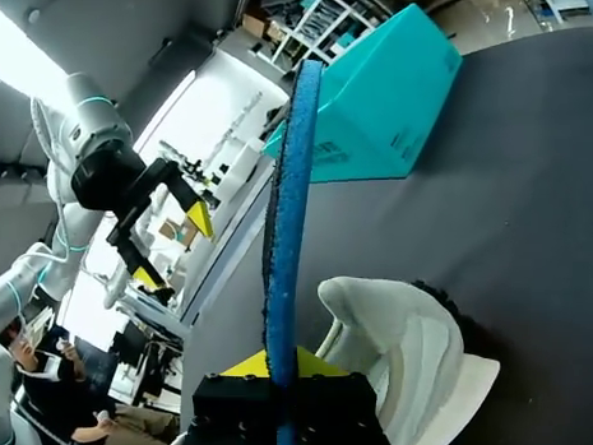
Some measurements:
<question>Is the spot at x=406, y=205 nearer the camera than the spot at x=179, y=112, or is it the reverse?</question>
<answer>The spot at x=406, y=205</answer>
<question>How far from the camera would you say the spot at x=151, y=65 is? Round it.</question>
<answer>Approximately 3.8 m</answer>
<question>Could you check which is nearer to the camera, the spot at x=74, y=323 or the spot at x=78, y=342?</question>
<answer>The spot at x=78, y=342</answer>
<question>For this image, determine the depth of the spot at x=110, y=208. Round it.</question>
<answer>Approximately 0.3 m</answer>
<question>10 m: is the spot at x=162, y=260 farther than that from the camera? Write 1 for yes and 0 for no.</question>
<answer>0</answer>
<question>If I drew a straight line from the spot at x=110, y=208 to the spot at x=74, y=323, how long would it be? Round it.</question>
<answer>Approximately 5.9 m</answer>
